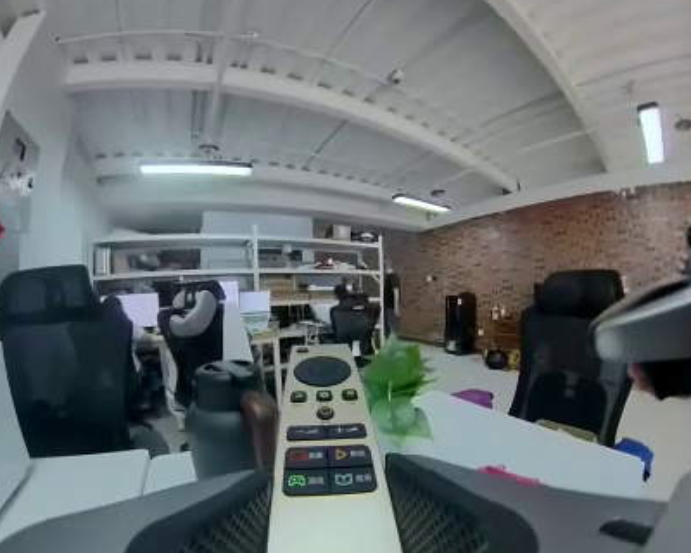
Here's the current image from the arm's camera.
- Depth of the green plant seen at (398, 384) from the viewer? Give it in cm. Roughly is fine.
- Roughly 38 cm.
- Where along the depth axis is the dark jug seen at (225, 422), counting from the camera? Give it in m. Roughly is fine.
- Estimated at 0.26 m.
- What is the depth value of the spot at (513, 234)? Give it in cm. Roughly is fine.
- Around 407 cm.
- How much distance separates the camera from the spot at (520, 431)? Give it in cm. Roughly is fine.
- Estimated at 48 cm.
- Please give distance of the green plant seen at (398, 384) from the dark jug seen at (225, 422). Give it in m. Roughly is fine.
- roughly 0.26 m
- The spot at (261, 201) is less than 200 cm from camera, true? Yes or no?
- no
